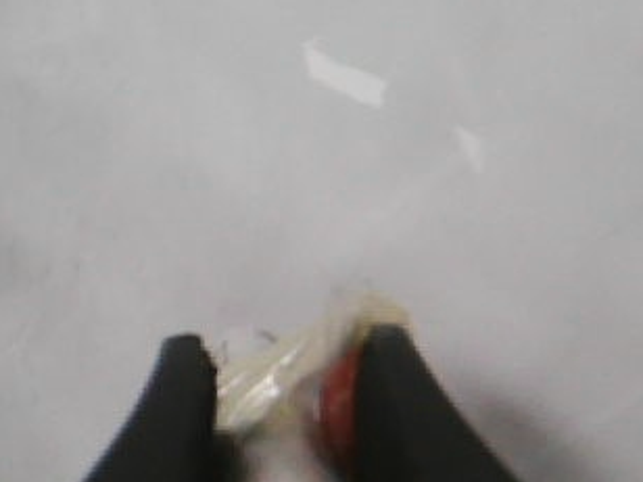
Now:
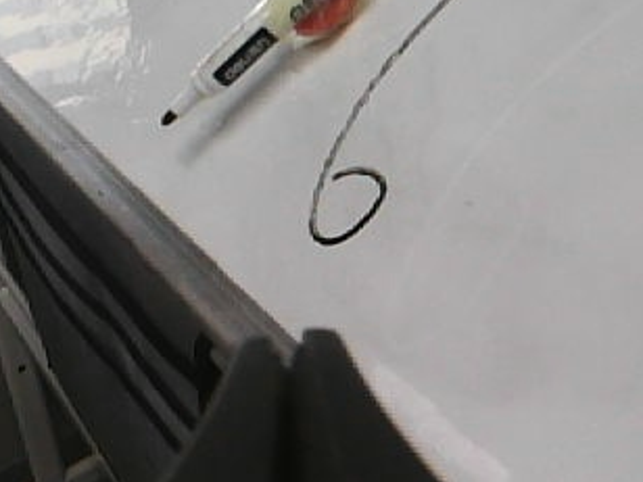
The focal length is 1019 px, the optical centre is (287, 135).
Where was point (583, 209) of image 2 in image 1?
out of view
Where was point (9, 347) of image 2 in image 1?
out of view
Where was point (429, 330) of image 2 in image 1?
out of view
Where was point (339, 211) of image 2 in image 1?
out of view
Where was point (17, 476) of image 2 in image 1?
out of view
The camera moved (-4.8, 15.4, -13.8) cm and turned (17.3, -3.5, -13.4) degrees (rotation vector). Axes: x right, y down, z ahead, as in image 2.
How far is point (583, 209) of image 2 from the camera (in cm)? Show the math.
In image 1: out of view, so can't triangulate
Estimated depth ≈ 28.7 cm
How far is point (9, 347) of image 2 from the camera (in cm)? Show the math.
In image 1: out of view, so can't triangulate
Estimated depth ≈ 124.9 cm
